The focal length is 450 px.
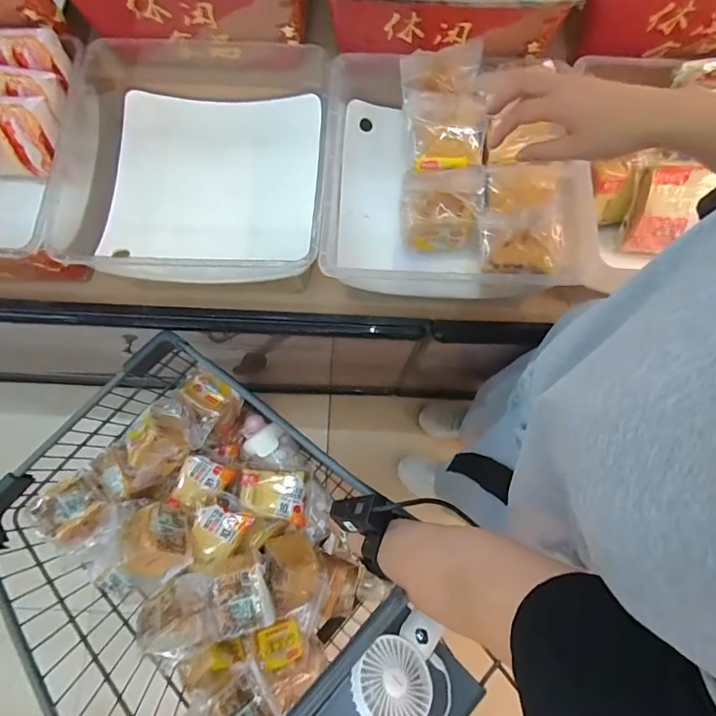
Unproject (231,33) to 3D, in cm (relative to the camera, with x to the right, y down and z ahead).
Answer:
(-15.2, -39.1, 54.2)

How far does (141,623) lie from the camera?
2.158 ft

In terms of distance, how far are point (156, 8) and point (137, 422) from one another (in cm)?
54.2

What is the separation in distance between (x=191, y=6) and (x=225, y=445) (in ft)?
1.978

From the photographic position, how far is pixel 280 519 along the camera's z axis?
71.7 cm

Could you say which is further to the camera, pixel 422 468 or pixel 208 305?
pixel 422 468

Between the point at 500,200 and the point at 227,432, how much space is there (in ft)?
1.795

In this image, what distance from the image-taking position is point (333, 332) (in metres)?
0.629

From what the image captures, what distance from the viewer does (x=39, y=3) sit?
51.9 centimetres

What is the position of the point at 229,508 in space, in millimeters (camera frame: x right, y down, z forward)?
(-202, 236, 708)

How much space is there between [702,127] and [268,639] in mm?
783

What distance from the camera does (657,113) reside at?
13.57 inches

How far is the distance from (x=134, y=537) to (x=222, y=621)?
0.169m

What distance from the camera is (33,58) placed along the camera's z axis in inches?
20.95

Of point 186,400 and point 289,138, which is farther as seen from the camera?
point 186,400

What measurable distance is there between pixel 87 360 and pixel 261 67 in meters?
0.923

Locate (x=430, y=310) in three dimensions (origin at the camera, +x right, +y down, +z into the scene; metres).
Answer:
(0.102, -0.067, 0.631)

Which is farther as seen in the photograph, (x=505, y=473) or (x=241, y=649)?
(x=241, y=649)

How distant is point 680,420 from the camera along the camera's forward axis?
0.586ft

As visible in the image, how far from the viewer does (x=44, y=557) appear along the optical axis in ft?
2.090

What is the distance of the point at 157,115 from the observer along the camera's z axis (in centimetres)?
61.3

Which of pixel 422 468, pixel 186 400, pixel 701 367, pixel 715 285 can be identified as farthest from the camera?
pixel 422 468

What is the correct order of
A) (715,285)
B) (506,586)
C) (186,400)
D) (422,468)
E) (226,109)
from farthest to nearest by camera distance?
1. (422,468)
2. (186,400)
3. (226,109)
4. (506,586)
5. (715,285)
